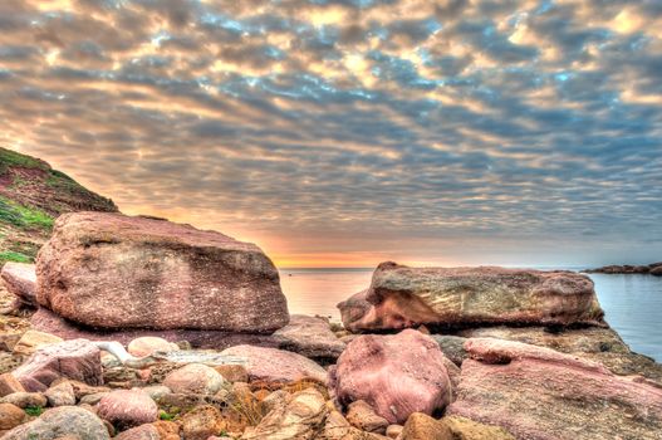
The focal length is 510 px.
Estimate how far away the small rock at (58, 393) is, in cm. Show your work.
Edge pixels: (43, 393), (75, 393)
Actual span ~ 36.8 cm
Span in the image = 75 - 43 = 32 px
Distance = focal length * actual span / span in the image = 510 * 36.8 / 32 = 586.5 cm
